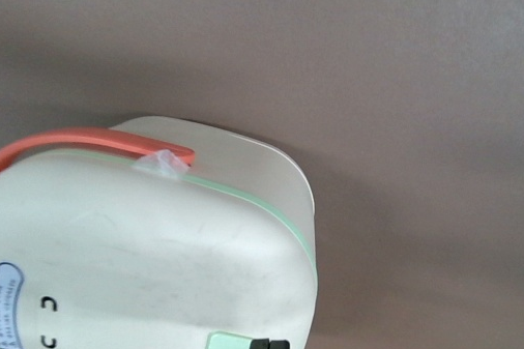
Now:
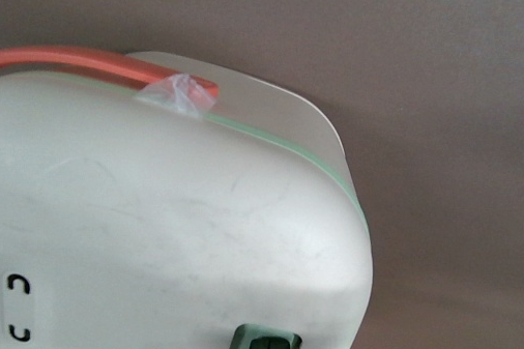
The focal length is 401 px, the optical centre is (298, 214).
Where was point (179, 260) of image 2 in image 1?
[164, 281]
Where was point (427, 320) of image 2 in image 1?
[400, 334]
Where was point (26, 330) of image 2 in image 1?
[53, 340]
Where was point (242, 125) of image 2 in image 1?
[211, 182]
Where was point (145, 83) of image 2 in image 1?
[140, 154]
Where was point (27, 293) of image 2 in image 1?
[55, 311]
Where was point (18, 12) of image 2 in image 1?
[47, 87]
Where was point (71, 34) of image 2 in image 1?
[88, 101]
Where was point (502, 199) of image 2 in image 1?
[454, 225]
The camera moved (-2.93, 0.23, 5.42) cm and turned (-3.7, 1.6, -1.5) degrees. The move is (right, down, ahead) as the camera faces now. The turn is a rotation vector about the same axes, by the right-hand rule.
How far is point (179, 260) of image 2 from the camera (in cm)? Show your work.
Same point in image 1: (164, 281)
Lens distortion: small
With the camera's turn undone = (164, 281) rotated by (3.7, -1.6, 1.5) degrees = (151, 251)
Parallax in x = 151 - 179 = -28 px
Pixels from centre = 151 - 298 = -147 px
Depth = (focal length · move right - pixels from centre · move ahead) / parallax = (401 · (-2.93) - (-147) · 5.42) / (-28) = (-1174.93 - (-796.74)) / (-28) = -378.19 / (-28) = 13.5 cm
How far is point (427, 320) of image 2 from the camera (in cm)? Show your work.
Same point in image 1: (400, 334)
Lens distortion: small
With the camera's turn undone = (400, 334) rotated by (3.7, -1.6, 1.5) degrees = (384, 308)
Parallax in x = 384 - 427 = -43 px
Pixels from centre = 384 - 298 = 86 px
Depth = (focal length · move right - pixels from centre · move ahead) / parallax = (401 · (-2.93) - 86 · 5.42) / (-43) = (-1174.93 - 466.12) / (-43) = -1641.05 / (-43) = 38.2 cm
